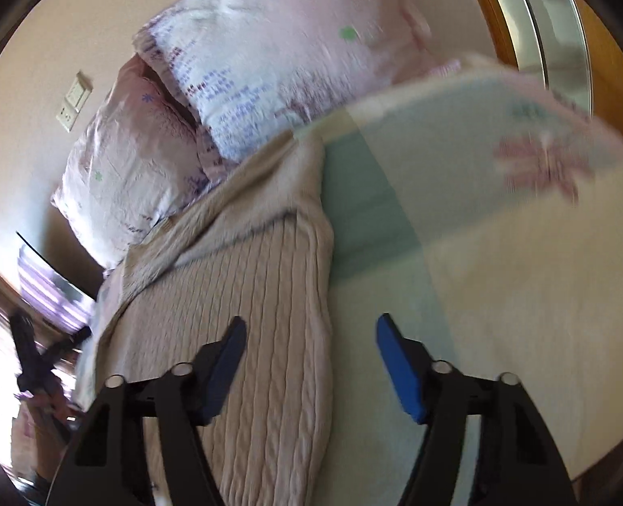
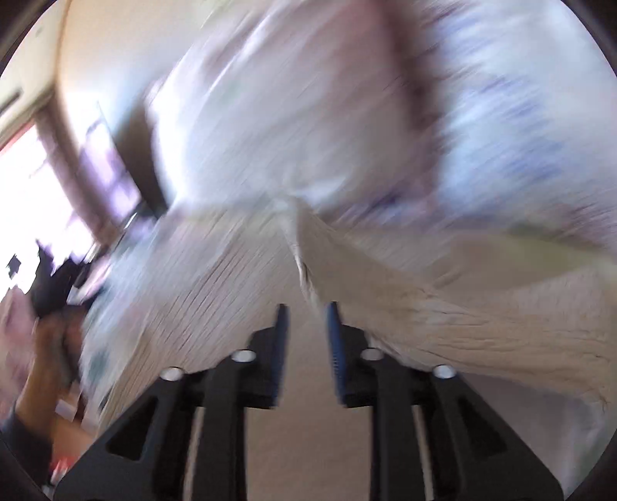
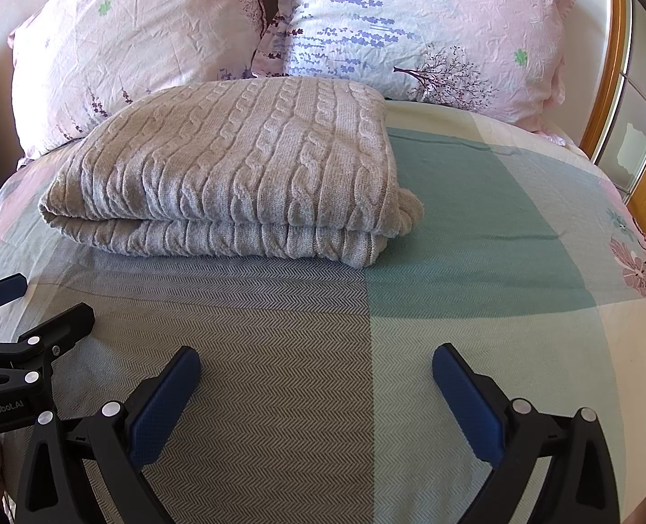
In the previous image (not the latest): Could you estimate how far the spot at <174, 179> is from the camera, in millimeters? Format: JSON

{"value_mm": 399}

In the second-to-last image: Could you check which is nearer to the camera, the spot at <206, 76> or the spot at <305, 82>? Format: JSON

{"value": "spot at <305, 82>"}

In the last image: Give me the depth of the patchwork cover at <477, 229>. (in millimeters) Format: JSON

{"value_mm": 165}

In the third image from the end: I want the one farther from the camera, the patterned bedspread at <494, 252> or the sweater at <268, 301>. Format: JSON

{"value": "sweater"}

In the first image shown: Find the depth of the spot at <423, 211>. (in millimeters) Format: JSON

{"value_mm": 163}

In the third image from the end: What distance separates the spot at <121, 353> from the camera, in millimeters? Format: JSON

{"value_mm": 268}

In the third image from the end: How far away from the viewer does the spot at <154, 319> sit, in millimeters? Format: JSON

{"value_mm": 267}

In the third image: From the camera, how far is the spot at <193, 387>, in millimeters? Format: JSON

{"value_mm": 95}

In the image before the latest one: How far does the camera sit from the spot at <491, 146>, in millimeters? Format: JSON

{"value_mm": 168}

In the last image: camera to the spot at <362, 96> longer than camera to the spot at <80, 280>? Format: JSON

{"value": true}

